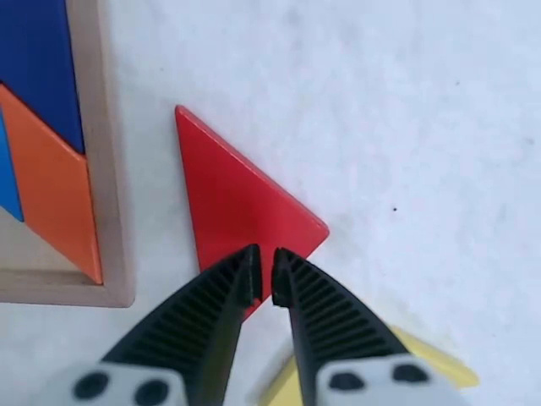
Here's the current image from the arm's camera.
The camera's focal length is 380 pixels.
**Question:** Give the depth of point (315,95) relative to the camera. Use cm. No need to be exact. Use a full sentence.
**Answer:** By my estimate, point (315,95) is 13 centimeters from the camera.

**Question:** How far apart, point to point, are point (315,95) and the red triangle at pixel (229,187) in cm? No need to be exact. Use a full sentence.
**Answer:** A string stretched from point (315,95) to the red triangle at pixel (229,187) would measure 4 centimeters.

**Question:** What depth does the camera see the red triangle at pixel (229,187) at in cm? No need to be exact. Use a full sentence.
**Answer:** Measured from the camera, the red triangle at pixel (229,187) is 13 centimeters away.

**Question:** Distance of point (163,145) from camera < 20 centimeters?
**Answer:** yes

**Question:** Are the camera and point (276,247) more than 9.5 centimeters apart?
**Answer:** yes

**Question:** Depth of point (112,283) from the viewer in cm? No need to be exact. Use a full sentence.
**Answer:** Relative to the camera, point (112,283) sits at a depth of 14 centimeters.

